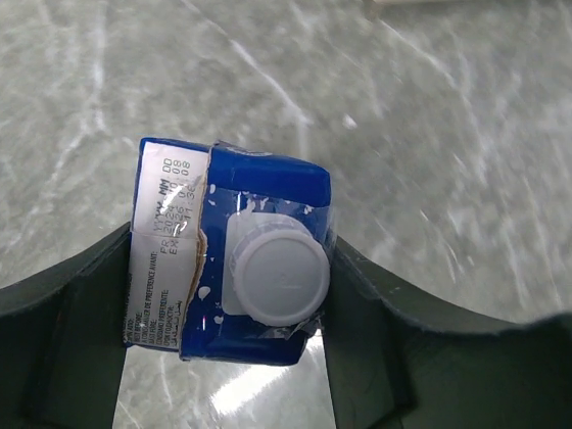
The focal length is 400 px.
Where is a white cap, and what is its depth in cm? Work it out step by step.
Position in the image: (279, 263)
Endpoints: (235, 291), (326, 256)
Apparent span = √((326 - 235)² + (291 - 256)²) = 97 px
True span ≈ 2.7 cm
Distance from the camera = focal length · true span / apparent span = 400 · 2.7 / 97 = 11.1 cm
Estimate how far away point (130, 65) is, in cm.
36.4
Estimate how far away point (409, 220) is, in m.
0.347
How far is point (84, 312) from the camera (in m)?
0.091
